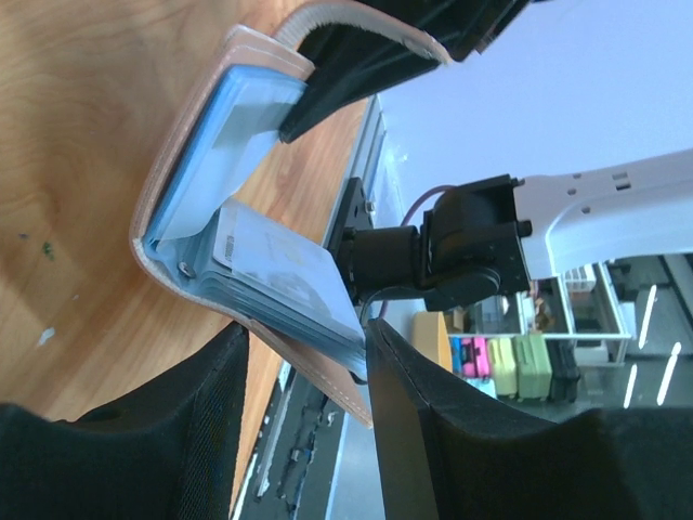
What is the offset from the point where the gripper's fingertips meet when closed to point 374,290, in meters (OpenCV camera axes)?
(0.033, 0.005, 0.237)

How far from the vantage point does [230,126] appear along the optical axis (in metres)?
0.125

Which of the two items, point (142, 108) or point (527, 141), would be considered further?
point (527, 141)

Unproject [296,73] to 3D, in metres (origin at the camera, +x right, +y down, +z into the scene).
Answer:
(-0.017, -0.064, 0.159)

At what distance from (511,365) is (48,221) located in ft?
14.116

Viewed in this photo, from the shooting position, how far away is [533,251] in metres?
0.331

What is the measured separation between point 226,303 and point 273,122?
7.6cm

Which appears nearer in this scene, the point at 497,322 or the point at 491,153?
the point at 491,153

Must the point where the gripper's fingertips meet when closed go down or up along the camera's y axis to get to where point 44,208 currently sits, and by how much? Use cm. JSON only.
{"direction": "up", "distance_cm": 3.6}

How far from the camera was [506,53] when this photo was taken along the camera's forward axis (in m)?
0.577

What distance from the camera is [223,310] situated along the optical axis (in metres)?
0.130

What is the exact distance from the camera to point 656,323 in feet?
13.062

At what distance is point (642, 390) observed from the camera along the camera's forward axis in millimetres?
3886

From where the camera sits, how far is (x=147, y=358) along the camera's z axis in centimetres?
17.3

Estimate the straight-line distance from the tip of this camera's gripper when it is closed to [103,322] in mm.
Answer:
72

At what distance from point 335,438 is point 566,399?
4.179 metres

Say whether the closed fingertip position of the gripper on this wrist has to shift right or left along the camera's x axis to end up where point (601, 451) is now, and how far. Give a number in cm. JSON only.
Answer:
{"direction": "right", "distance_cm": 3.0}

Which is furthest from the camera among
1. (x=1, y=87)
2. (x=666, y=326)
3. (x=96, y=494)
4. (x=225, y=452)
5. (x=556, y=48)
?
(x=666, y=326)

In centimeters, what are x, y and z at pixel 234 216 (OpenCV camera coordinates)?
(-4.1, -1.6, 16.6)

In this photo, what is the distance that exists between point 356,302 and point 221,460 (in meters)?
0.309

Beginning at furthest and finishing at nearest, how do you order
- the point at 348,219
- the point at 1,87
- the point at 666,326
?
the point at 666,326
the point at 348,219
the point at 1,87

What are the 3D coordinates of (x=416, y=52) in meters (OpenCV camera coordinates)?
(0.024, -0.074, 0.168)

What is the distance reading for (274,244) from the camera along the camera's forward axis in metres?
0.168

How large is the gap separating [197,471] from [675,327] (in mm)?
4722

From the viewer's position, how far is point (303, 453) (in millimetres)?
304

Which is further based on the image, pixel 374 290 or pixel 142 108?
pixel 374 290

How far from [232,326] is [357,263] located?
0.852 ft
